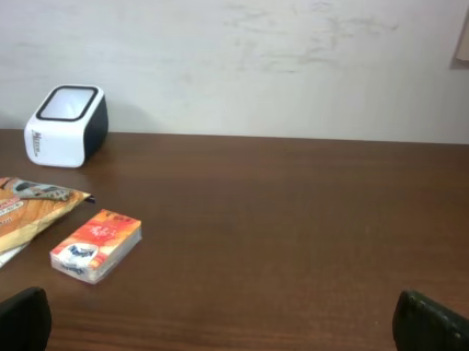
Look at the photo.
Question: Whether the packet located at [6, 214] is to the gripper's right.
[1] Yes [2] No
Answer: 2

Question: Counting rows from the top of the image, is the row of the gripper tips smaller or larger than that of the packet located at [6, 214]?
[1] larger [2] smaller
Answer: 1

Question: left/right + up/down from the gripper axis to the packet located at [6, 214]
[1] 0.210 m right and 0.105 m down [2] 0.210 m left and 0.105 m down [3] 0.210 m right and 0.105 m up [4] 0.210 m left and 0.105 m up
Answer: 2

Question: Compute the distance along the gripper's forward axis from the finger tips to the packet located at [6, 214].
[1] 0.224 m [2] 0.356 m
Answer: 1

